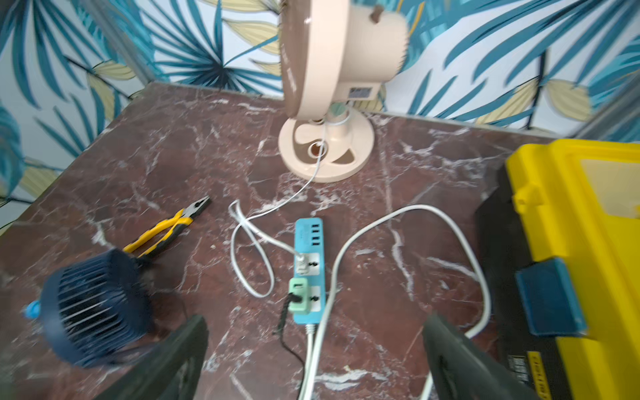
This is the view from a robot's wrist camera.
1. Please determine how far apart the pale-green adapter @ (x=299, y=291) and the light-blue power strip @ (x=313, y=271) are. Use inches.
About 2.3 inches.
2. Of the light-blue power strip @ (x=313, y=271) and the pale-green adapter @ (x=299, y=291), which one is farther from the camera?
the light-blue power strip
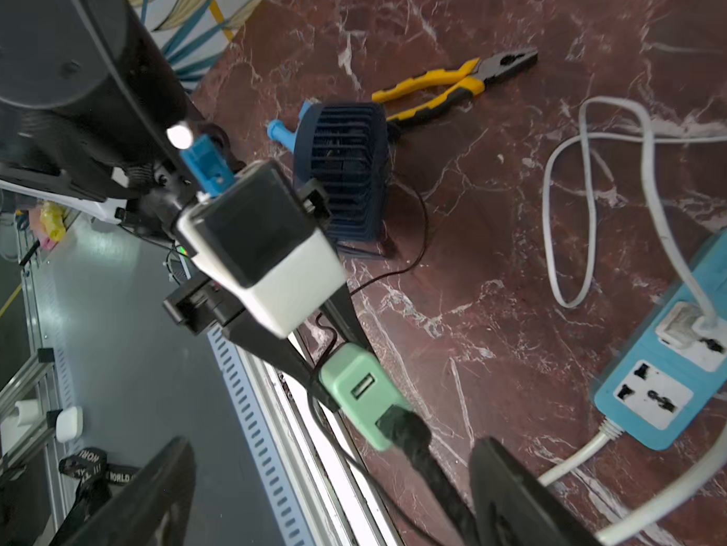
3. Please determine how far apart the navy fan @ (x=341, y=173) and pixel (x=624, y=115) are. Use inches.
About 10.2 inches.
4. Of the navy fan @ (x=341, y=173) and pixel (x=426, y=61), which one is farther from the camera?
pixel (x=426, y=61)
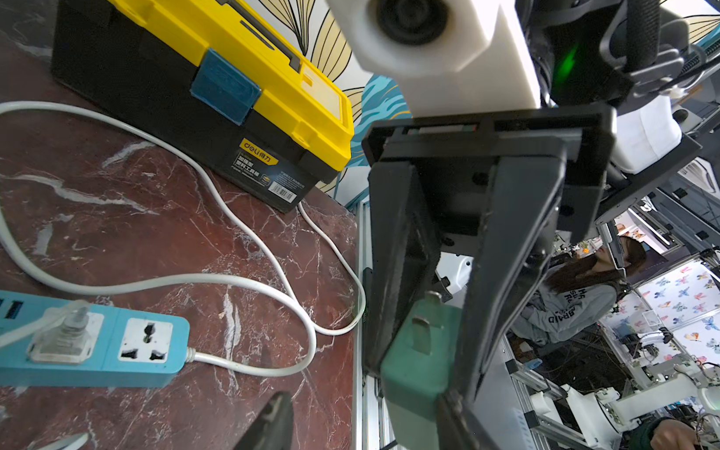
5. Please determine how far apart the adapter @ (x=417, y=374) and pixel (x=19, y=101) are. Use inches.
About 18.2 inches.
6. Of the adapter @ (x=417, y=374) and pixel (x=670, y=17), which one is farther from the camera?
pixel (x=670, y=17)
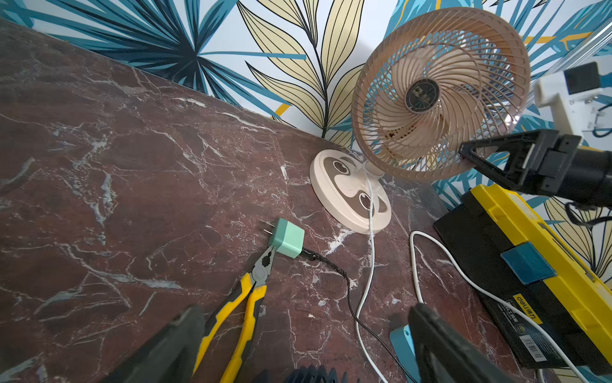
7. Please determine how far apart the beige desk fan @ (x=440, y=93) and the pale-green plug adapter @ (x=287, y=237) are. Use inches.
About 12.9 inches.
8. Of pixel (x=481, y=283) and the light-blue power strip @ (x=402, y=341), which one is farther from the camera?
pixel (x=481, y=283)
